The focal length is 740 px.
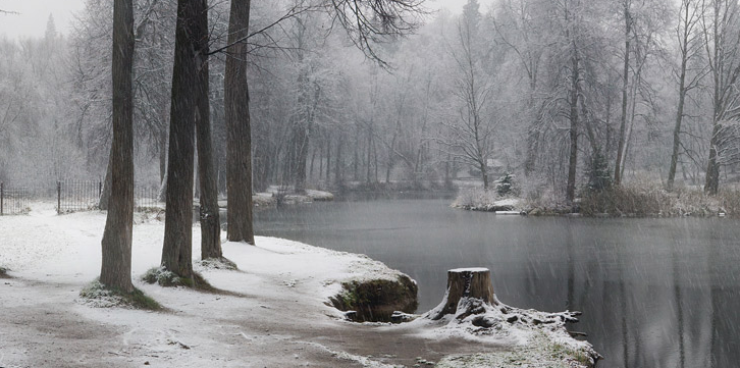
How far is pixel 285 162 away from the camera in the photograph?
47796mm

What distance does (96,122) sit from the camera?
27.5m

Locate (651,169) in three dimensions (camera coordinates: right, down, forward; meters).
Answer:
(17.32, -0.89, 45.91)

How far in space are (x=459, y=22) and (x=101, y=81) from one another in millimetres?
27804

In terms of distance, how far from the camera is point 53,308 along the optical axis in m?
8.15

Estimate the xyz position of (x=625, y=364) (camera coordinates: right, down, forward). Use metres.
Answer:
(3.22, 2.27, 9.48)

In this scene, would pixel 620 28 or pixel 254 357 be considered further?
pixel 620 28

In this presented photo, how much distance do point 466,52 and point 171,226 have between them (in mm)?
37091

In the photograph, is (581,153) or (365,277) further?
(581,153)

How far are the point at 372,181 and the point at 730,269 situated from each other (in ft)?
148

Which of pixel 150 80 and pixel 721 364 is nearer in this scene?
pixel 721 364

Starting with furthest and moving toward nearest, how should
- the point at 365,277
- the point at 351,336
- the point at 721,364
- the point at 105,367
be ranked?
the point at 365,277, the point at 721,364, the point at 351,336, the point at 105,367

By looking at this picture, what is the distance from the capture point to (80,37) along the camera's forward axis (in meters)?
28.9

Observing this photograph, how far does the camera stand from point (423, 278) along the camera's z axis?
1522 centimetres

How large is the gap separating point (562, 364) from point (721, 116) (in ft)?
106

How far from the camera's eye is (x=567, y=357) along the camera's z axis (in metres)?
7.31

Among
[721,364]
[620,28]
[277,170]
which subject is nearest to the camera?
[721,364]

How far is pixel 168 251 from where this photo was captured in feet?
31.6

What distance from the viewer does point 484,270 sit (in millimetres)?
9037

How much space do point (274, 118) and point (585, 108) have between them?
1885 cm

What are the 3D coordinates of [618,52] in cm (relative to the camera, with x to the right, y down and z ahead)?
(1133, -601, 3392)

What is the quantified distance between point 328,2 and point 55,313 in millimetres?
5380

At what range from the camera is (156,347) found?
261 inches
